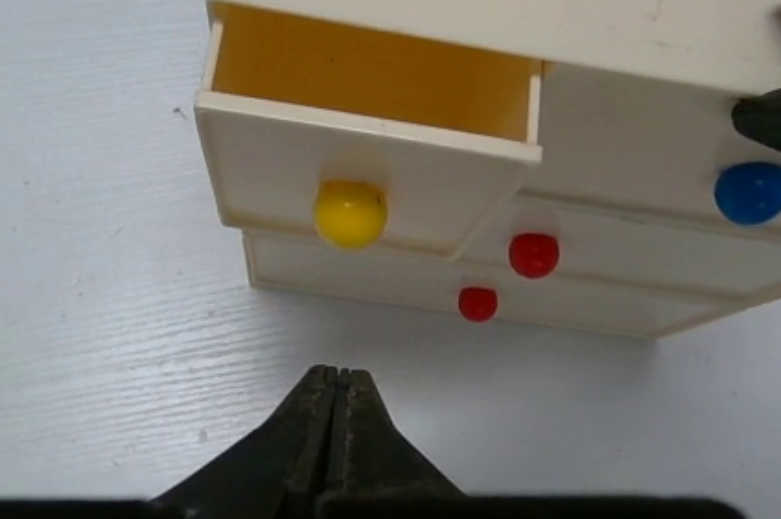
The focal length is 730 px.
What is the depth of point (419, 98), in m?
0.18
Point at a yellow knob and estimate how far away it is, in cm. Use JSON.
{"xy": [350, 212], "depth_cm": 18.3}
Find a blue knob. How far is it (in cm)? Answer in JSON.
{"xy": [752, 192], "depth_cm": 19.4}
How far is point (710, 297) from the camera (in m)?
0.31
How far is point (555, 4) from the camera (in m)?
0.16
